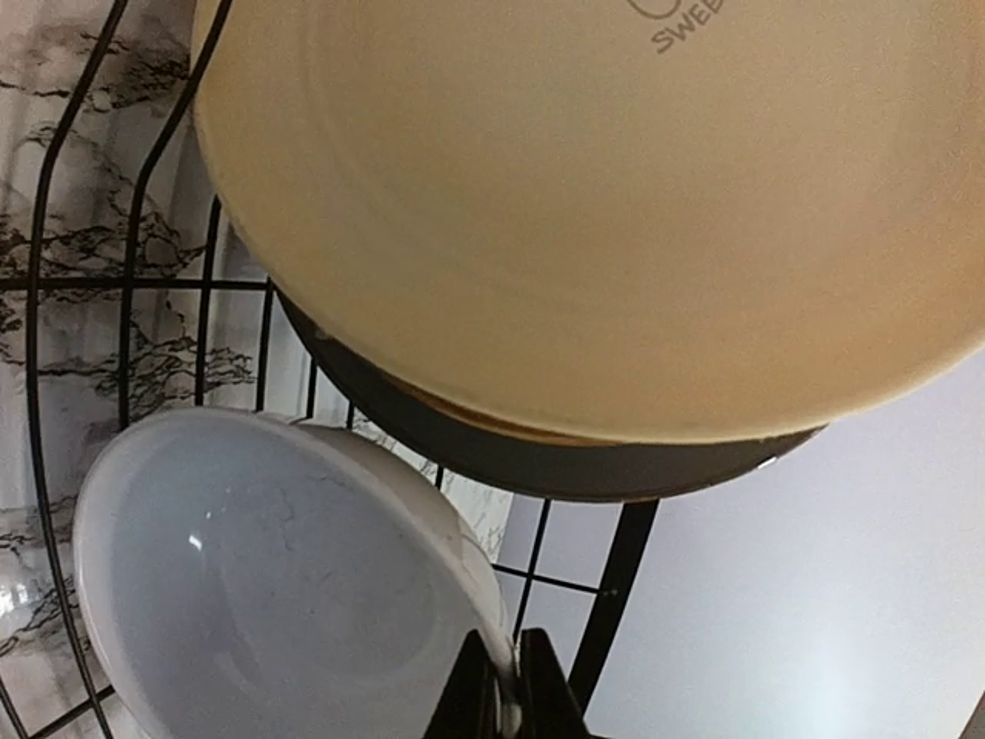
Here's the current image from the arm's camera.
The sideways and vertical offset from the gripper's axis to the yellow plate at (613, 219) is 2.0 cm right and 7.6 cm up.
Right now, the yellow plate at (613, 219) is 8.6 cm from the gripper tips.
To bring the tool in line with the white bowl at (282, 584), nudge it left.
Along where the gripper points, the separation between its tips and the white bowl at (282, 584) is 3.1 cm.
